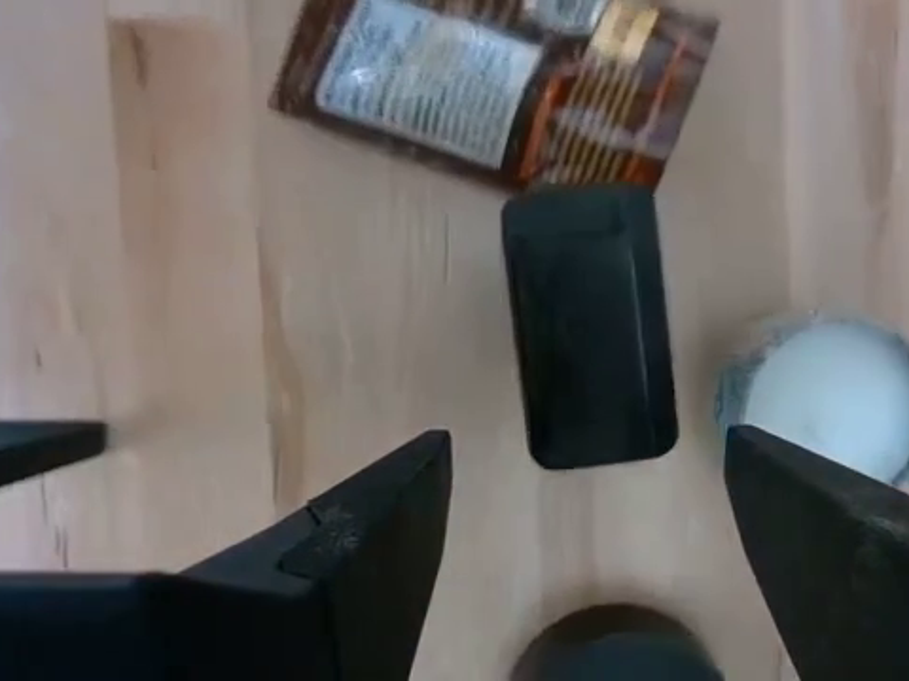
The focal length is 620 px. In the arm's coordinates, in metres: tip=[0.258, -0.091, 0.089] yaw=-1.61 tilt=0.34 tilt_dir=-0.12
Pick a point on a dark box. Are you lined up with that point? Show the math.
Dark box: at (586, 322)
Spot straight below the gripper: (582, 441)
Error right in the picture ≈ 0.001 m
Error up in the picture ≈ 0.024 m
Picture right, in the arm's axes = (cos(yaw), sin(yaw)) = (cos(-1.61), sin(-1.61)) = (-0.039, -0.999)
Picture up, in the arm's axes = (-sin(yaw), cos(yaw)) = (0.999, -0.039)
Move = error right × picture right + error up × picture up = 0.001 × (-0.039, -0.999) + 0.024 × (0.999, -0.039) = (0.024, -0.002) m
Target = tip + move = (0.258, -0.091) + (0.024, -0.002) = (0.282, -0.093) m
Distance to move = √(0.024² + (-0.002)²) = 0.024 m
Lined up (within 0.02 m)? 0.024 ≥ 0.02, so no
